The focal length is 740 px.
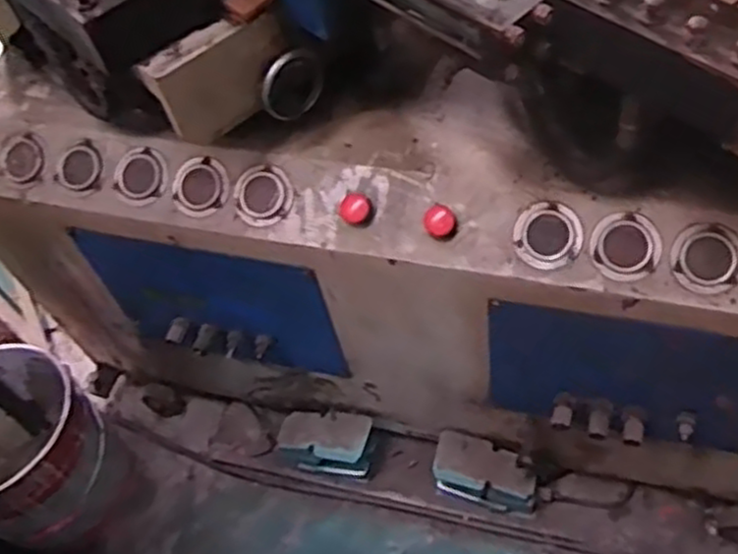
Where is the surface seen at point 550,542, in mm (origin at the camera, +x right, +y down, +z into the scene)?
(355, 516, 1429)

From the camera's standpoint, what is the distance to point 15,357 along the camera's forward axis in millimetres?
1543

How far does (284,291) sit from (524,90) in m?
0.503

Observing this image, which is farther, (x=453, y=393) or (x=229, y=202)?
(x=453, y=393)

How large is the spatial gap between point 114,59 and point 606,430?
87.2cm

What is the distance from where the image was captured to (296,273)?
1.130 meters

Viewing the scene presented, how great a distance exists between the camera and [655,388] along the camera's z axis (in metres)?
1.119

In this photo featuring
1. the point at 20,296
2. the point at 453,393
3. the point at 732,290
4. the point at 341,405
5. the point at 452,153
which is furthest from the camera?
the point at 20,296

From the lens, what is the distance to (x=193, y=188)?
1117 millimetres

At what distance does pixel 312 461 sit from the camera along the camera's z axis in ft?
4.908

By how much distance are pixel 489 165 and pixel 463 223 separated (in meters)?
0.092

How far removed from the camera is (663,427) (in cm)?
114.1

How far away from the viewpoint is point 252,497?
5.243 feet

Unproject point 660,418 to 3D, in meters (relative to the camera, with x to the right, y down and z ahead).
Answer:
(0.459, 0.223, 1.133)

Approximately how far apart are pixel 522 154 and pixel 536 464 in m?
0.674

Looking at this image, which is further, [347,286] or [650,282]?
[347,286]

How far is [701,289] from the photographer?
899 mm

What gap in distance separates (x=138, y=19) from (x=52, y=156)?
1.318ft

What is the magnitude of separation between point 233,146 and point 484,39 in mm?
477

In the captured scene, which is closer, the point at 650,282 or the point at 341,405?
the point at 650,282

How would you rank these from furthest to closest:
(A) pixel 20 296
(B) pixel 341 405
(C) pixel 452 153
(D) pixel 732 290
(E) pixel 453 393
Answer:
(A) pixel 20 296
(B) pixel 341 405
(E) pixel 453 393
(C) pixel 452 153
(D) pixel 732 290

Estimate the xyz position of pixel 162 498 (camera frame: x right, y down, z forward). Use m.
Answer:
(-0.434, 0.468, 1.624)

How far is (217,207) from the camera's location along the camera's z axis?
3.618 feet
